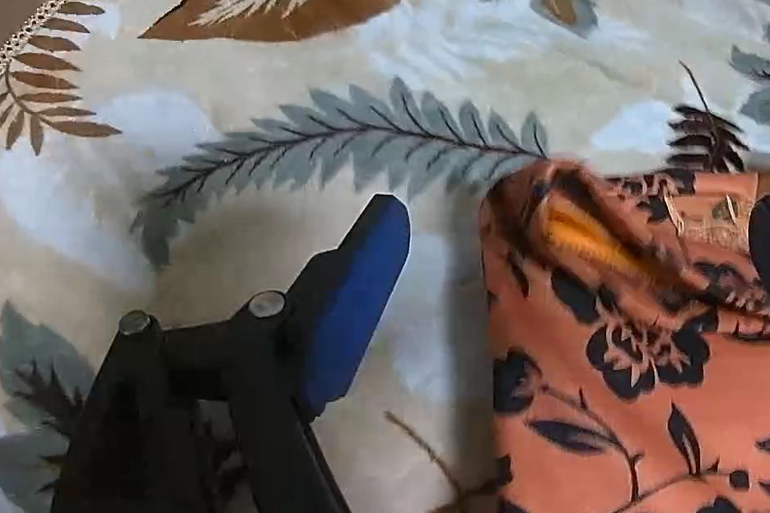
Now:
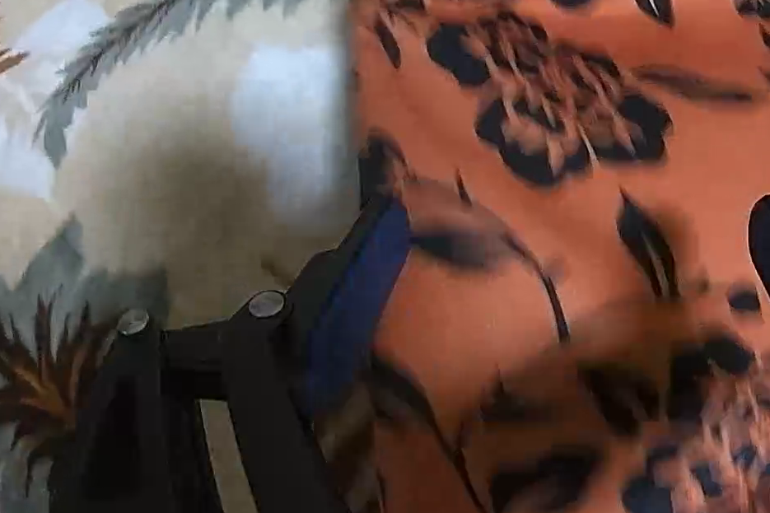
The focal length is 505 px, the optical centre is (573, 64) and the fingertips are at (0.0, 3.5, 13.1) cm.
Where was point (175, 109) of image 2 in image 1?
[292, 253]
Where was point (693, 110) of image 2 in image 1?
[724, 343]
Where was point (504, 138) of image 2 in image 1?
[605, 364]
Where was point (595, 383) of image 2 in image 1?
out of view
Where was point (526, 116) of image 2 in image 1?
[619, 347]
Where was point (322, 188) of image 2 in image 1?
[440, 366]
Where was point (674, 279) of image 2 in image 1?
[699, 464]
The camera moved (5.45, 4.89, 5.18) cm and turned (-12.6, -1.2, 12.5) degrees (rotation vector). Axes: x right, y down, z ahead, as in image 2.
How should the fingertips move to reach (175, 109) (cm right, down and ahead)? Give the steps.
Match in image 1: (292, 253)
Lens distortion: too large to triangulate
Estimated depth ~ 14.5 cm
Right of the camera ~ -14.9 cm
Down from the camera ~ 1.7 cm
From the fingertips = (right, down, depth) - fingertips = (-14.9, 1.7, 14.5) - (0.0, 3.5, 13.1) = (-14.9, -1.8, 1.4) cm
Would the fingertips close on that exact spot? no
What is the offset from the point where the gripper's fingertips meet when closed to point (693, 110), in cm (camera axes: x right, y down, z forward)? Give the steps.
Match in image 1: (724, 343)
Lens distortion: too large to triangulate
Estimated depth ~ 16.4 cm
Right of the camera = (x - centre x) * depth / focal length = (693 - 573) * 16.4 / 505 = 3.9 cm
Down from the camera = (y - centre y) * depth / focal length = (110 - 64) * 16.4 / 505 = 1.5 cm
From the fingertips = (right, down, depth) - fingertips = (3.9, 1.5, 16.4) - (0.0, 3.5, 13.1) = (3.9, -2.0, 3.3) cm
Would the fingertips close on that exact spot? no
